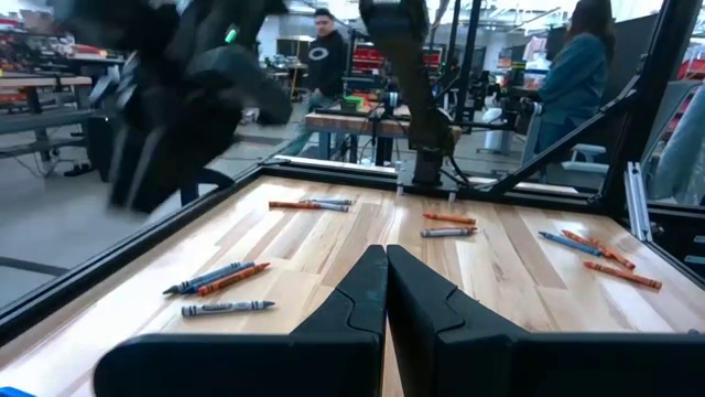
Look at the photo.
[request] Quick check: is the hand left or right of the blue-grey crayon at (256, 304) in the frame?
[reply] right
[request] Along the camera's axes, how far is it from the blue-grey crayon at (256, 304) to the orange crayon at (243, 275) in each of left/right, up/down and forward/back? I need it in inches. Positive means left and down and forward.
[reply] [1.1, -0.8, 2.1]
